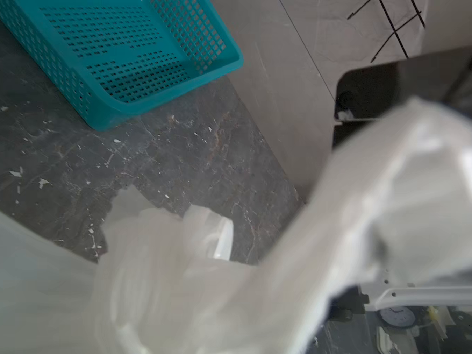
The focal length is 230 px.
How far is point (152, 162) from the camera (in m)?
0.377
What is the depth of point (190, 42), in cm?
50.0
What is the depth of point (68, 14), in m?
0.360
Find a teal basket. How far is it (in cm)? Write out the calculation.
Location: (123, 54)
Edge pixels: (38, 64), (242, 64)
Size in the image = 242 - 38 = 204 px
True size ≈ 32.7 cm
Depth = focal length × true size / size in the image = 230 × 32.7 / 204 = 36.9 cm
